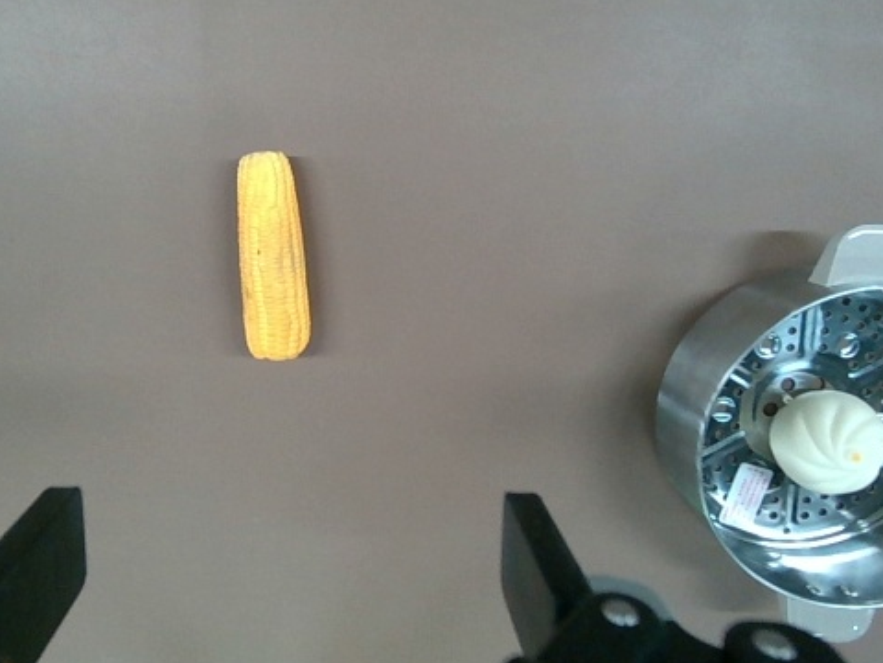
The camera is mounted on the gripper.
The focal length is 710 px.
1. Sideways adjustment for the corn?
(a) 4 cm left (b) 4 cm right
(a)
